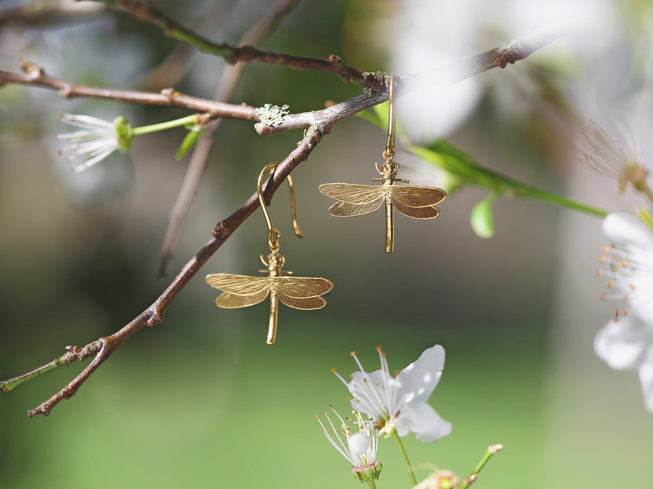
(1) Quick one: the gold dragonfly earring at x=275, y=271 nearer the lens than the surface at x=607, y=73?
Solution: Yes.
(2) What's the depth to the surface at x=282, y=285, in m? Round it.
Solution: About 0.13 m.
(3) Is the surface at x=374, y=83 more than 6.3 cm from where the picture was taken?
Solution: Yes.
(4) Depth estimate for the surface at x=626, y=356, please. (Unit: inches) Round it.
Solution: About 6 in.
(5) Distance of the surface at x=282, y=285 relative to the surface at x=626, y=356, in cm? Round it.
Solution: About 7 cm.
